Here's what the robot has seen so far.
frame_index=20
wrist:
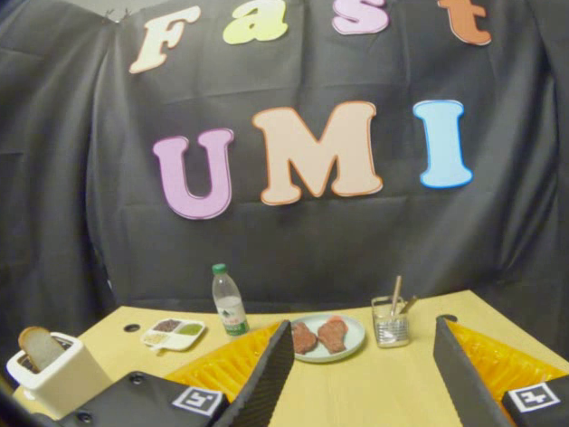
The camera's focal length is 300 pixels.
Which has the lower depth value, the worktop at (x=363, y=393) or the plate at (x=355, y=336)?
The worktop.

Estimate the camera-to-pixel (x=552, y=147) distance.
Approx. 67.1 cm.

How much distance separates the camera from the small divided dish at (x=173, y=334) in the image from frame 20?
Approx. 72.4 cm.

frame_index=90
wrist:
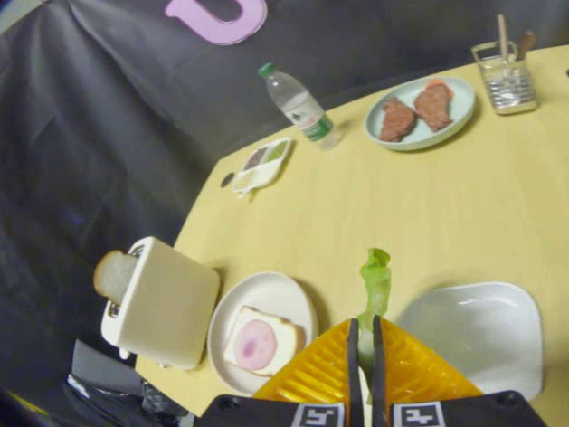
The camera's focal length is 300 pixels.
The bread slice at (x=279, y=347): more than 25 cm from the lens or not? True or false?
True.

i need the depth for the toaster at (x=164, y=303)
Approx. 45.2 cm.

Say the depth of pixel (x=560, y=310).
Approx. 17.4 cm.

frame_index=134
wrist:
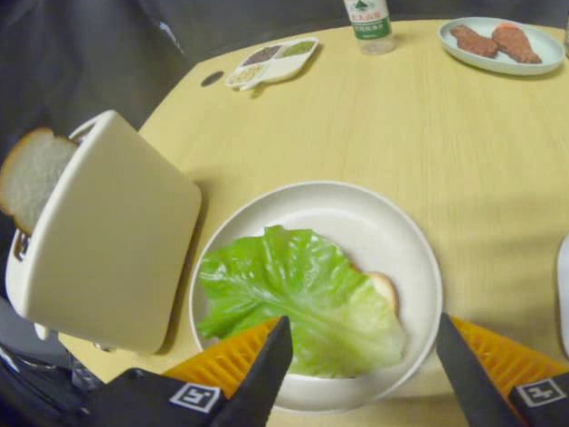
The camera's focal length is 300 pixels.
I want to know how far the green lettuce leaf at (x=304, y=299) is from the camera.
Approx. 22.0 cm.

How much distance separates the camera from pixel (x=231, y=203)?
Approx. 34.5 cm.

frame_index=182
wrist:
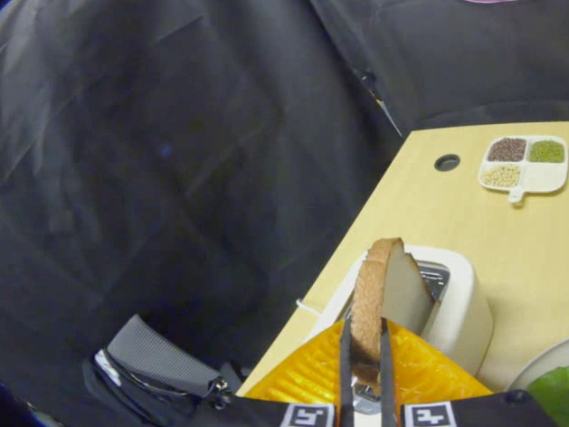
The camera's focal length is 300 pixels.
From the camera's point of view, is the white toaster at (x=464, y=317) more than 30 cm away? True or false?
False.

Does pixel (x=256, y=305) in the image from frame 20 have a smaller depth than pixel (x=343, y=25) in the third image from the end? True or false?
False.

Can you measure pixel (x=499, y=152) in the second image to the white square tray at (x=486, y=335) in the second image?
Approx. 29.6 cm.

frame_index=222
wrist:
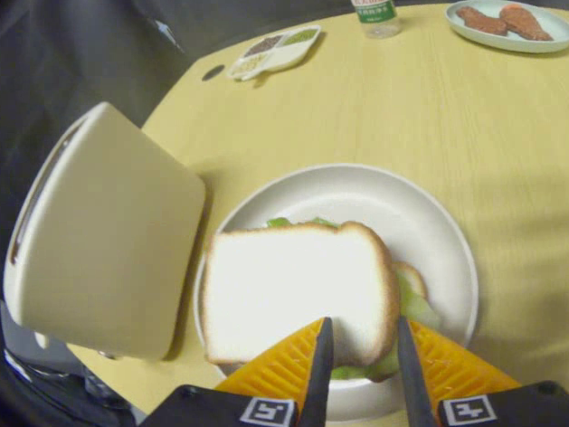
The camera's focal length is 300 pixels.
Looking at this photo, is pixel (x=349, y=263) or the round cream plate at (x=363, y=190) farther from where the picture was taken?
The round cream plate at (x=363, y=190).

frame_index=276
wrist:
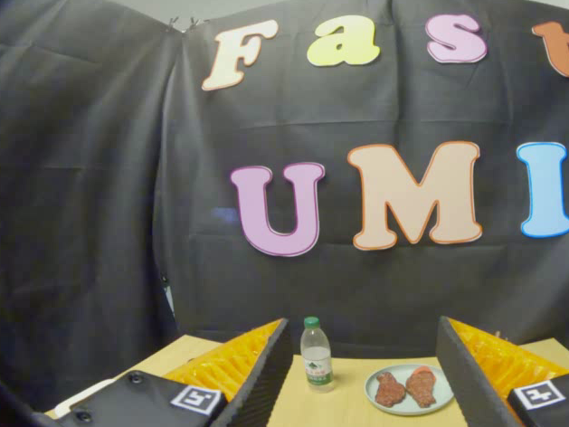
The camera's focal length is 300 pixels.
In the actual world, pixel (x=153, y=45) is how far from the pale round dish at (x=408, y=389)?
Approx. 158.6 cm.

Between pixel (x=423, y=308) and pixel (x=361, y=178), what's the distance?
Approx. 47.9 cm.

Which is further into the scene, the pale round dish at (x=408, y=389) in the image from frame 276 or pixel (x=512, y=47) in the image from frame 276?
Pixel (x=512, y=47) in the image from frame 276.

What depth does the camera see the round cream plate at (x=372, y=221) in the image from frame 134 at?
Approx. 24.4 cm.

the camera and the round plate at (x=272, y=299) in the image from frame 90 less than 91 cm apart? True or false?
True.

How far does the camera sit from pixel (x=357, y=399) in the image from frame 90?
Approx. 7.6 cm.

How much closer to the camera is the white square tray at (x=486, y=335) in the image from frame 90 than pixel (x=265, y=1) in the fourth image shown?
37.4 cm.

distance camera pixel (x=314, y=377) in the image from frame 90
Approx. 9.1 cm.

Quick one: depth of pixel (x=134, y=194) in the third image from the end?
Approx. 59.7 cm.

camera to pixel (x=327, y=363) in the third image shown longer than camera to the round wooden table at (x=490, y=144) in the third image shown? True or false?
False.

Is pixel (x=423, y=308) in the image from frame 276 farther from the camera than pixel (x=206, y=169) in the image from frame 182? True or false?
True.

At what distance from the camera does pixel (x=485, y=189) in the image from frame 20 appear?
Approx. 77.7 cm.

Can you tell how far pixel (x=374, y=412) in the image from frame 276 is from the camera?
Approx. 48.5 cm.

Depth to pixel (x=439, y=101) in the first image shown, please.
Approx. 79.6 cm.

